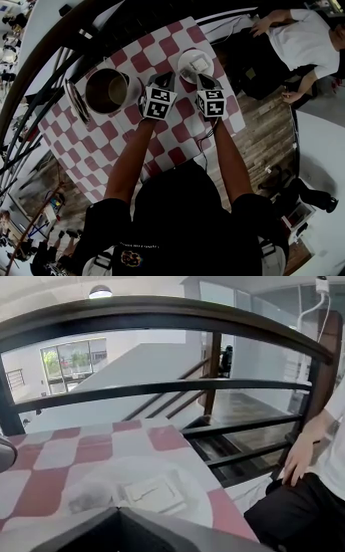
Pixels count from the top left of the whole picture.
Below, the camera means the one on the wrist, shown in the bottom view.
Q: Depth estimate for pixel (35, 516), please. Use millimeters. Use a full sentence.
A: Relative to the camera, pixel (35, 516) sits at a depth of 97mm.
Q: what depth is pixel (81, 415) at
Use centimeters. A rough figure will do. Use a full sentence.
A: The estimated depth of pixel (81, 415) from the camera is 174cm.
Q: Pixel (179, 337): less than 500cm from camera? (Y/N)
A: Y.
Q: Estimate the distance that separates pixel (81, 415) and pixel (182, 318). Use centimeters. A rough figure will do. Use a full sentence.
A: Going straight from pixel (81, 415) to pixel (182, 318) covers 183cm.
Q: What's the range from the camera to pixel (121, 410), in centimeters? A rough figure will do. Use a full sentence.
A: The estimated depth of pixel (121, 410) from the camera is 192cm.
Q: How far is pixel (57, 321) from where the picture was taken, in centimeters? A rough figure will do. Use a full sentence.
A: Measured from the camera, pixel (57, 321) is 25cm away.
